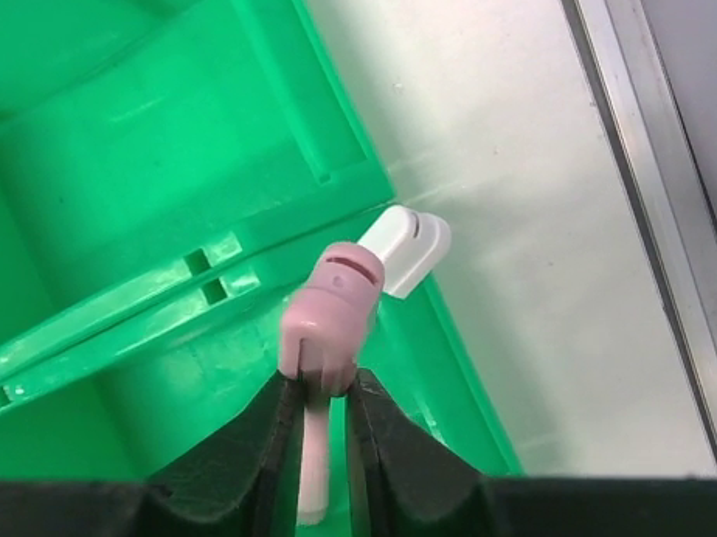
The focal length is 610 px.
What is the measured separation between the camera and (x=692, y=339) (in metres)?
0.248

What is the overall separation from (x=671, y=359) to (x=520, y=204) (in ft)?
0.271

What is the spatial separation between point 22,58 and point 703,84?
0.257m

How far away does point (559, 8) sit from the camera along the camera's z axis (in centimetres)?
23.0

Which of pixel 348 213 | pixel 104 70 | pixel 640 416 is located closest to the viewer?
pixel 348 213

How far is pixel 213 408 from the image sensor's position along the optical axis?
0.266 m

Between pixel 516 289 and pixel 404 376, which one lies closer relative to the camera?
pixel 404 376

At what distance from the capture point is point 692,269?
266 millimetres

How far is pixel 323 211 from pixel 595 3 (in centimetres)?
13.5

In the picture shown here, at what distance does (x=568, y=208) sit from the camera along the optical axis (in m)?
0.236

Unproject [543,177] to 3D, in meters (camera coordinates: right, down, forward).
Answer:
(0.070, -0.034, 0.236)

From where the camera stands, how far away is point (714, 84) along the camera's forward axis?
0.231 metres

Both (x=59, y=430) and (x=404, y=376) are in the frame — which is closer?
(x=404, y=376)

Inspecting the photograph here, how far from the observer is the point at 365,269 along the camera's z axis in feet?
0.415

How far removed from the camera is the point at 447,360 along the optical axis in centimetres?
21.2

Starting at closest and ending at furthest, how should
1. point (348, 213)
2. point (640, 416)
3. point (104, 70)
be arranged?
1. point (348, 213)
2. point (640, 416)
3. point (104, 70)

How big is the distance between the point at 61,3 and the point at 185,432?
0.177 m

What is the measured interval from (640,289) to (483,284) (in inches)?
2.29

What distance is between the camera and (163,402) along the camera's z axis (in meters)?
0.271

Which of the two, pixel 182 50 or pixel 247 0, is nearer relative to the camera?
pixel 247 0

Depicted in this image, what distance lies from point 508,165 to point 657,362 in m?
0.095

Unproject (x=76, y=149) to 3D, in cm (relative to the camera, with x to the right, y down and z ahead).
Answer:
(-12.4, -5.2, 26.6)

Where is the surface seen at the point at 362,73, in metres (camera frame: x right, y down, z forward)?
(0.001, -0.076, 0.243)
